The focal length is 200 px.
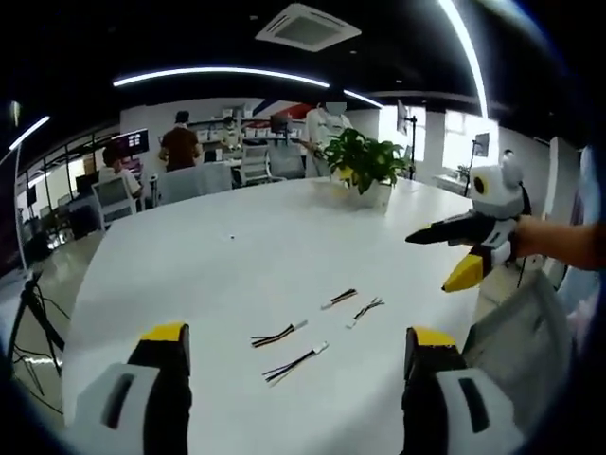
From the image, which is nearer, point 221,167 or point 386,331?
point 386,331

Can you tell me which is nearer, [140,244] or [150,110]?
[140,244]

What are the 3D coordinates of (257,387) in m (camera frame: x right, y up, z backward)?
(-0.053, -0.186, -0.191)

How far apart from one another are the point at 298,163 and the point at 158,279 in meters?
2.666

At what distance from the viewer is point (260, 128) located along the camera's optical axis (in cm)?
522.1

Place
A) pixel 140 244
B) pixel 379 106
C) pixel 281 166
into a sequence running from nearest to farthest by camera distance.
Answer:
pixel 140 244
pixel 281 166
pixel 379 106

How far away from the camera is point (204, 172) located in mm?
1103

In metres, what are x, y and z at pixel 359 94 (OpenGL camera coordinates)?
(1.742, 4.171, -4.636)

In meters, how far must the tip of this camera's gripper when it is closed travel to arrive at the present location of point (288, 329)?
0.179

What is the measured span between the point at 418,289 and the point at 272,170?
2.544 metres

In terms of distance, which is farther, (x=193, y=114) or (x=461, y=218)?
(x=193, y=114)

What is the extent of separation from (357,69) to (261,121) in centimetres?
314.9

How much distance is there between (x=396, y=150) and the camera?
2.177 ft

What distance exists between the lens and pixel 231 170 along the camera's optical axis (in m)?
2.777

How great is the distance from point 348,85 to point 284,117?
2.509 meters

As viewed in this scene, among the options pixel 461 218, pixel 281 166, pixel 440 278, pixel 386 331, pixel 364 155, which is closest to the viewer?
pixel 461 218

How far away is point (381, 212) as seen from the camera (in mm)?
768

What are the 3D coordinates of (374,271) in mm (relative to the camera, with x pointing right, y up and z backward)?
(163, -79, -415)

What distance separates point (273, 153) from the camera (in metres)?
2.576

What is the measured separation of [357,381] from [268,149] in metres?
2.848

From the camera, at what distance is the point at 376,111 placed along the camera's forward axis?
5.245 m

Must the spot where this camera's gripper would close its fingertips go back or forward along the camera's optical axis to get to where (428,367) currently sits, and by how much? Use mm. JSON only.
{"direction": "back", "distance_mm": 66}

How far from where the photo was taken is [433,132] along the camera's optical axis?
4082mm

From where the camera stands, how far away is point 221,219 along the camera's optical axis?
2.248ft

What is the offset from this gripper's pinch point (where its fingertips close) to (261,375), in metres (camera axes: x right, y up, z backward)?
(-0.047, -0.128, -0.083)

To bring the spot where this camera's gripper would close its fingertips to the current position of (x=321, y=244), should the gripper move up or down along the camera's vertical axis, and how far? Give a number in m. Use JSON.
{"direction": "up", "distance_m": 0.029}

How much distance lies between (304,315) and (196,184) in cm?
110.1
